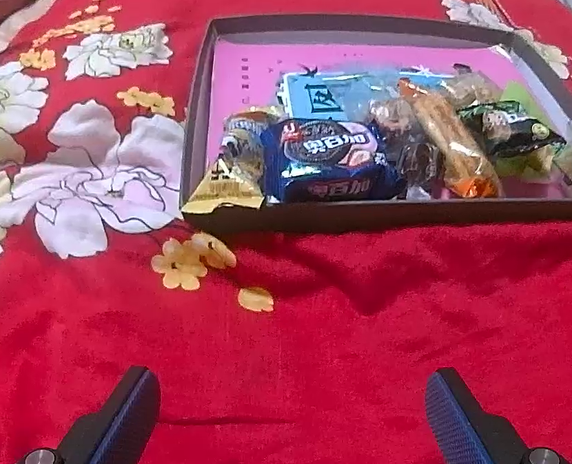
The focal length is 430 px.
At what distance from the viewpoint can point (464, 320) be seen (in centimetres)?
20.8

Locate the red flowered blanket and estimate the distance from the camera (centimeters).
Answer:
(306, 326), 20.6 centimeters

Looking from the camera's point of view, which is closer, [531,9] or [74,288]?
[74,288]

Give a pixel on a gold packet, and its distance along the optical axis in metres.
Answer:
(229,185), 0.205 metres

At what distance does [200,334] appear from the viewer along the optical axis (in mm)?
195

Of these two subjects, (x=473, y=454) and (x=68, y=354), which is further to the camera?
(x=68, y=354)

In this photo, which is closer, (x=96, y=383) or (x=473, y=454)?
(x=473, y=454)

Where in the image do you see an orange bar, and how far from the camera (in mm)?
(457, 144), 232 mm

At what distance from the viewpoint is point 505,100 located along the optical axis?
0.271 meters

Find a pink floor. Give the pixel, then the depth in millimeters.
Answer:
(242, 74), 328 millimeters

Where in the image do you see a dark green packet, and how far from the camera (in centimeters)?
(509, 130), 22.3 centimeters

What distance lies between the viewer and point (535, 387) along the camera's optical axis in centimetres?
18.2

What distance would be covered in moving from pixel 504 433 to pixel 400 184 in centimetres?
15.7

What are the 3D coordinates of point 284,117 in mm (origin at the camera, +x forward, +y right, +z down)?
(300, -1, -83)

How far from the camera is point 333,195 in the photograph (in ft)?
0.688

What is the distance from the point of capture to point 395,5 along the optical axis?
442 millimetres

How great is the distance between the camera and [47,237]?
0.685 ft

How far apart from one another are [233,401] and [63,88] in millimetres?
276

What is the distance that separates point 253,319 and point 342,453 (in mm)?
78

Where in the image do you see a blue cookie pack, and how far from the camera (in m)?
(330, 161), 0.209 m

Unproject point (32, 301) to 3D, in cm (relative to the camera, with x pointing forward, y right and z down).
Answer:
(20.7, -14.4, 3.7)

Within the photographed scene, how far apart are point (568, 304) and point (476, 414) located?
175mm

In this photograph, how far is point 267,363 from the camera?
0.190 metres
